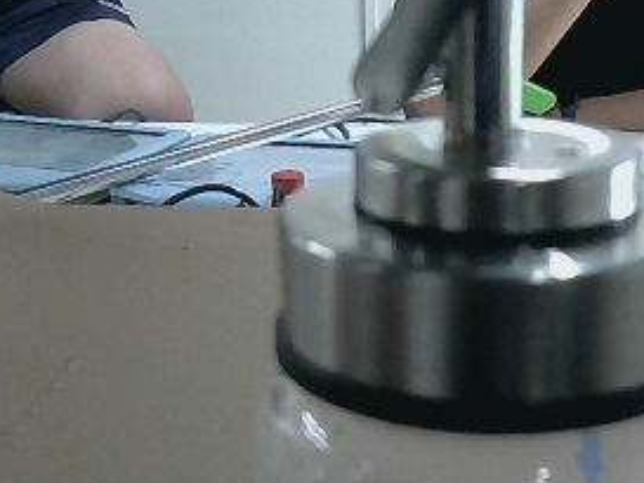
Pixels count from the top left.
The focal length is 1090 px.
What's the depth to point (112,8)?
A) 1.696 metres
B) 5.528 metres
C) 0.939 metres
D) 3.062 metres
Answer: A
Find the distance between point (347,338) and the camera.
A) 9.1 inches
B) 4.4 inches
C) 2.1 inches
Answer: B
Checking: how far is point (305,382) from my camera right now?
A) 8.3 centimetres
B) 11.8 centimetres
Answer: B
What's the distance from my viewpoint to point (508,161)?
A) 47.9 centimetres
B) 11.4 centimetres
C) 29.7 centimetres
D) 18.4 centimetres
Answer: B
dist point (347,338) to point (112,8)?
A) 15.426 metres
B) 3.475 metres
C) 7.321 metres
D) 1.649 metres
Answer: D
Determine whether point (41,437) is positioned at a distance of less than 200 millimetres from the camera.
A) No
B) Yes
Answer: A
